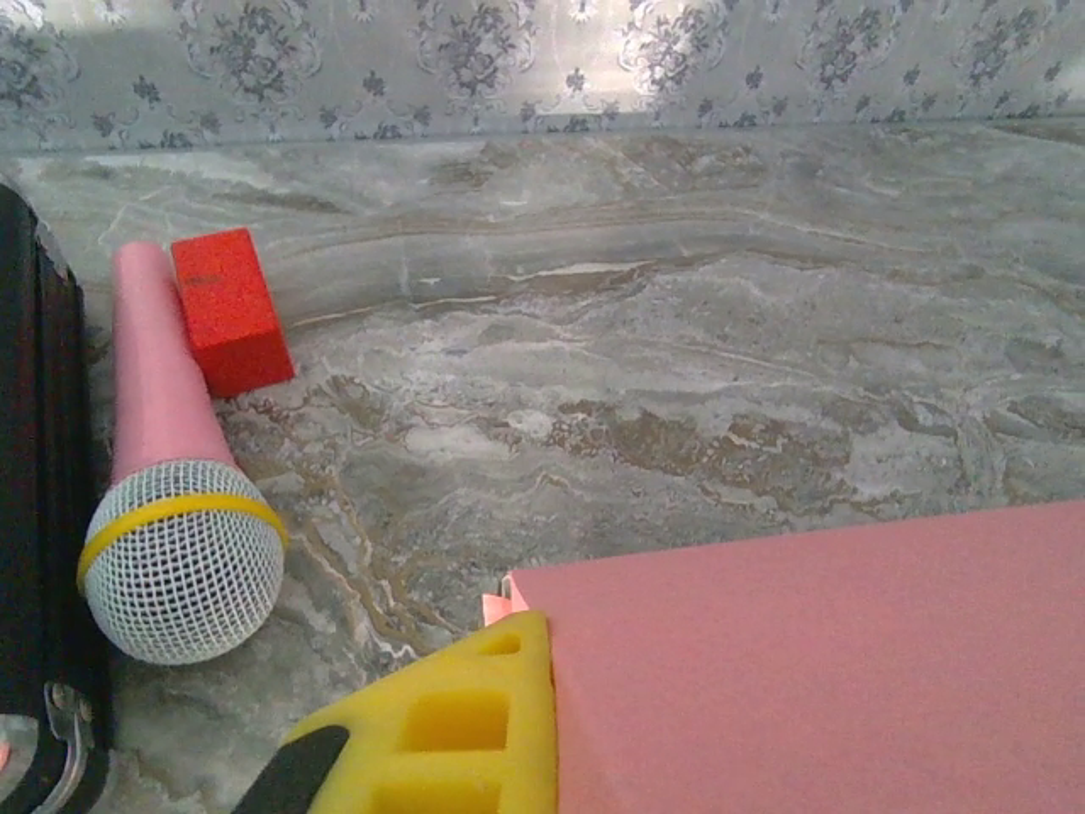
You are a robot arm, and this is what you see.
<question>Going from the red block seen at x=229, y=311 to the pink top panel seen at x=814, y=662, what are the camera-frame left/right, up/down and forward/back distances? (Unit: cm)</question>
<answer>Right by 14.5 cm / down by 6.3 cm / back by 16.9 cm.</answer>
<question>Would a person carrying the pink microphone seen at x=170, y=509 over to the pink top panel seen at x=814, y=662 have to move it toward the right or the left side of the photo?</question>
<answer>Right.</answer>
<question>What depth direction, closer to the camera or farther from it, takes the pink microphone seen at x=170, y=509 to the pink top panel seen at x=814, y=662?</question>
<answer>Closer.</answer>
<question>Where is the red block seen at x=229, y=311 vertically in the frame compared to the pink microphone seen at x=170, y=509, up or down?</question>
<answer>Up.</answer>
<question>Does the red block seen at x=229, y=311 come in wider than 1.4 cm?</question>
<answer>Yep.</answer>
